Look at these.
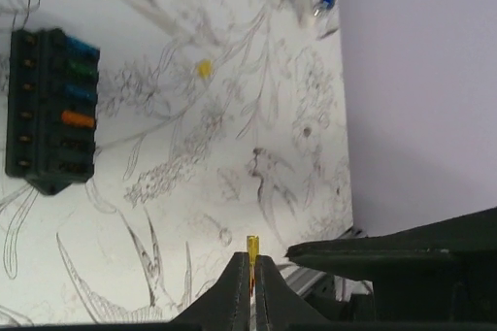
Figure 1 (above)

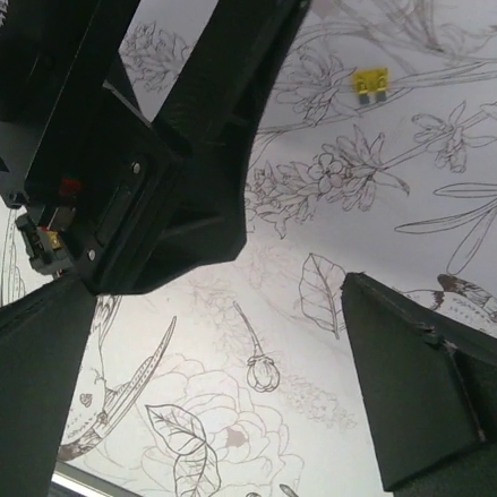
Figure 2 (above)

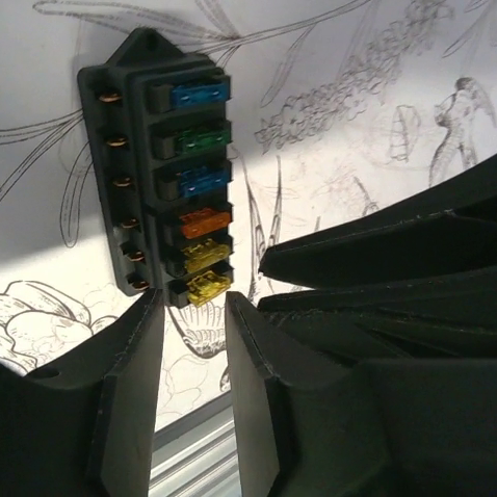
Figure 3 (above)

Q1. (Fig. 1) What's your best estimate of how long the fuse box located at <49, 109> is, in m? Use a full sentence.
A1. Judging from the image, the fuse box located at <49, 109> is about 0.106 m long.

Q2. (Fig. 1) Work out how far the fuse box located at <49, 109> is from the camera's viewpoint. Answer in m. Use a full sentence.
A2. In camera coordinates, the fuse box located at <49, 109> has a depth of 0.234 m.

